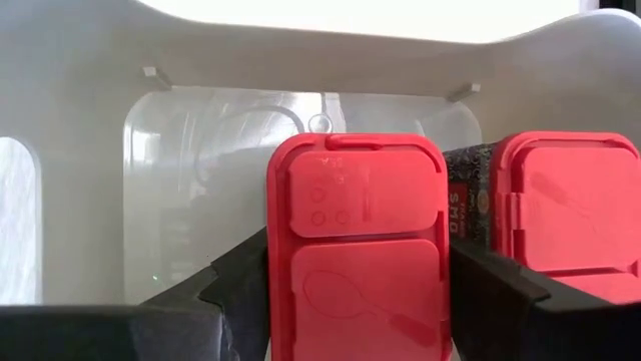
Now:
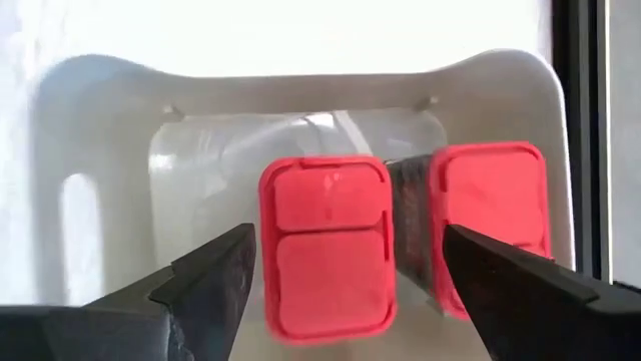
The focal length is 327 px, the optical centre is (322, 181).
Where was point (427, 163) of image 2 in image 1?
[489, 155]
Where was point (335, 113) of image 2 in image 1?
[351, 96]
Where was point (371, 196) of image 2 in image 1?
[424, 192]
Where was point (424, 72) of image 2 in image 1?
[480, 43]
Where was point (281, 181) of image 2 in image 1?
[300, 164]
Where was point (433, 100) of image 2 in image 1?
[474, 88]
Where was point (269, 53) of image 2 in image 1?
[279, 20]
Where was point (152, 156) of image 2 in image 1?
[126, 133]
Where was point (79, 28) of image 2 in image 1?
out of view
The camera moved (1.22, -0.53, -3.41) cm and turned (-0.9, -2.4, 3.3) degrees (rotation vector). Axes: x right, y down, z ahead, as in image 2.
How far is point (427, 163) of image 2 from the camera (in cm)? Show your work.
Same point in image 1: (489, 155)
Lens distortion: small
Corrected for the turn = (489, 155) rotated by (0.9, 2.4, -3.3) degrees = (505, 139)
Disparity in x = 505 − 427 = 78 px
Pixels from centre = 505 − 322 = 183 px
Depth = (focal length × move right − pixels from centre × move ahead) ÷ disparity = (327 × 1.22 − 183 × (-3.41)) ÷ 78 = (398.94 − (-624.03)) ÷ 78 = 1022.97 ÷ 78 = 13.1 cm
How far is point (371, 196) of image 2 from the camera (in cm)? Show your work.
Same point in image 1: (424, 192)
Lens distortion: small
Corrected for the turn = (424, 192) rotated by (0.9, 2.4, -3.3) degrees = (440, 181)
Disparity in x = 440 − 371 = 69 px
Pixels from centre = 440 − 322 = 118 px
Depth = (focal length × move right − pixels from centre × move ahead) ÷ disparity = (327 × 1.22 − 118 × (-3.41)) ÷ 69 = (398.94 − (-402.38)) ÷ 69 = 801.32 ÷ 69 = 11.6 cm
